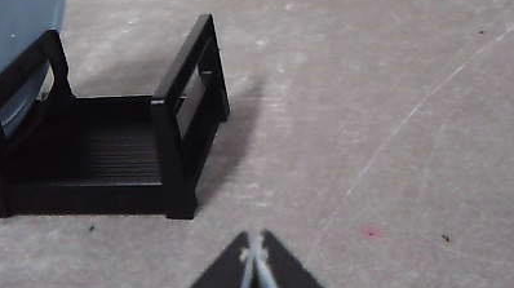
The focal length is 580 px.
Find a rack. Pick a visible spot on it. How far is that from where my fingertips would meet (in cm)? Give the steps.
Where the fingertips would meet: at (255, 246), depth ≈ 13.4 cm
Rack: at (83, 154), depth ≈ 39.9 cm
Forward = object depth - fingertip depth = 39.9 - 13.4 = 26.5 cm
Right of the fingertips ≈ -11.8 cm
Down from the fingertips ≈ -1.2 cm
Total distance = √(forward² + right² + down²) = √(26.5² + (-11.8)² + (-1.2)²) = 29.0 cm
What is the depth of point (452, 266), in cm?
28.0
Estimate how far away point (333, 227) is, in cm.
31.3
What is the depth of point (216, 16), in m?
0.600
